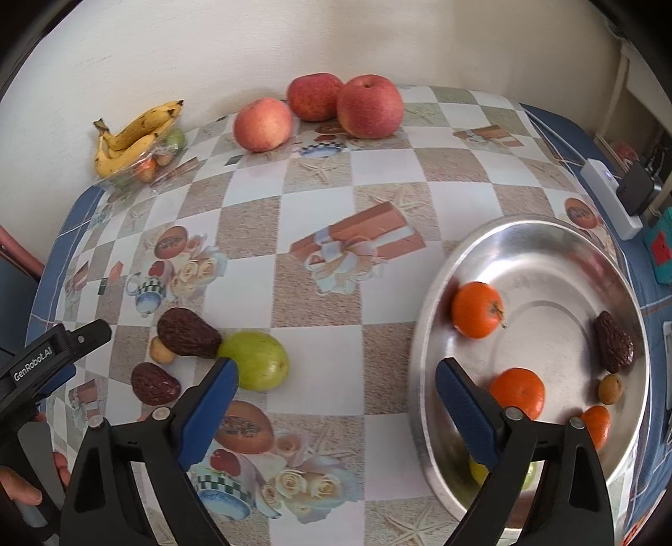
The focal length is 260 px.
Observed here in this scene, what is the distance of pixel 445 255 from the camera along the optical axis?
18.3cm

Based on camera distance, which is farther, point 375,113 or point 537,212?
point 375,113

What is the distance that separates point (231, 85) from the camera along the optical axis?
0.307 metres

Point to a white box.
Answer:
(609, 198)

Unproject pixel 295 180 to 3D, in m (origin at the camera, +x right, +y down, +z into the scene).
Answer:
(-0.038, -0.105, 0.233)

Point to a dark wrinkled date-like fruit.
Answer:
(615,342)

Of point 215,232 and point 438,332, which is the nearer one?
point 438,332

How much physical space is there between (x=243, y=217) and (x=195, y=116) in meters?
0.325

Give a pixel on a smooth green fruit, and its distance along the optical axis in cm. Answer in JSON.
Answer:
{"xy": [256, 360], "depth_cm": 14.3}

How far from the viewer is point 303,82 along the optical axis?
243 millimetres

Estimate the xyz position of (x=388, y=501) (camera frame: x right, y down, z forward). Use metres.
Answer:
(0.035, 0.137, 0.121)

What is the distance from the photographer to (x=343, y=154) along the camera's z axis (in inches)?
9.60

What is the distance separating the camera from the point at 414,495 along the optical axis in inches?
4.74

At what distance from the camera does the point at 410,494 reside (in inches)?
4.78

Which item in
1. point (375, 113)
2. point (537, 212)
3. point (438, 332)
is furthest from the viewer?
point (375, 113)

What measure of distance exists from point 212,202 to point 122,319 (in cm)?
16.8

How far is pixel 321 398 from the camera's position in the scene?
0.158 meters

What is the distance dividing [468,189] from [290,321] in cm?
19.1

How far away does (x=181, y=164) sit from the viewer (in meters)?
0.314

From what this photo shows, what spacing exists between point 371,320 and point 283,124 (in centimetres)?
23.8
